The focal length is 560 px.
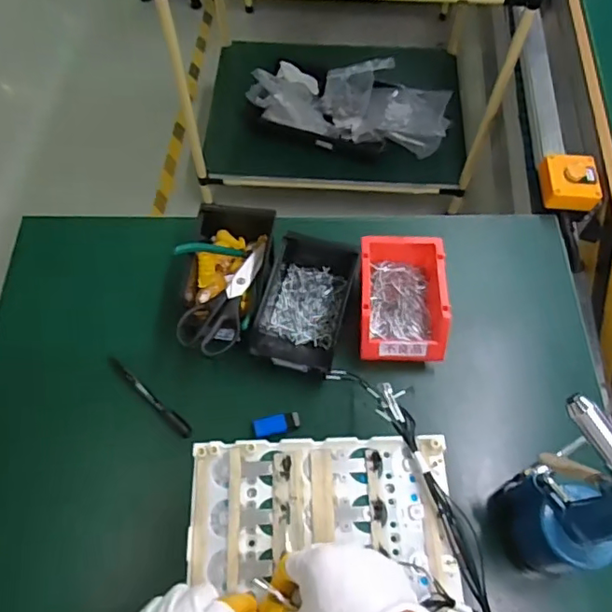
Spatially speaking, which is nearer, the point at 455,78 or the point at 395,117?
the point at 395,117

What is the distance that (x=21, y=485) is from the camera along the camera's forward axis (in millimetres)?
709

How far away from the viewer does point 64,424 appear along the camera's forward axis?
761 millimetres

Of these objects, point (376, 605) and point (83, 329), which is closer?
point (376, 605)

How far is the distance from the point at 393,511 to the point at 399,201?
1.456 metres

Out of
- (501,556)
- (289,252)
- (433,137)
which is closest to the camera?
(501,556)

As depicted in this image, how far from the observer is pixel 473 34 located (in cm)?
213.5

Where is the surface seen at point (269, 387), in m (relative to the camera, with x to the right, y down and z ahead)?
(-0.048, 0.107, 0.734)

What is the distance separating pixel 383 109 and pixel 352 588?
66.52 inches

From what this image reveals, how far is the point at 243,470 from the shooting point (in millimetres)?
527

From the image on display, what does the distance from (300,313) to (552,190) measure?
17.34 inches

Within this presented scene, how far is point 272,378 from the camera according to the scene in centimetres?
72.9

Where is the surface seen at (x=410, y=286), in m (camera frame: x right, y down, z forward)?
(0.142, -0.026, 0.758)

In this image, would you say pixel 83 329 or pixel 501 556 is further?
pixel 83 329

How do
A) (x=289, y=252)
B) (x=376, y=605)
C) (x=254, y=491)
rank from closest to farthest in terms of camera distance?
(x=376, y=605)
(x=254, y=491)
(x=289, y=252)

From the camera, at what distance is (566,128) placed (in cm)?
110.3

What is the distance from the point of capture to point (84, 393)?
0.788 meters

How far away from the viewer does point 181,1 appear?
2515 millimetres

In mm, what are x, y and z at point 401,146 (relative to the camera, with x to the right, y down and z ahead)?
(305, -507, 1783)

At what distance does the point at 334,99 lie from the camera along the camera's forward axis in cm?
183.8

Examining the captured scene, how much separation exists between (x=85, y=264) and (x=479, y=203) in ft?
4.307

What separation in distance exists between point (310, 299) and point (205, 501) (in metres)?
0.338

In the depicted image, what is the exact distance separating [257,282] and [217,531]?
0.348 m
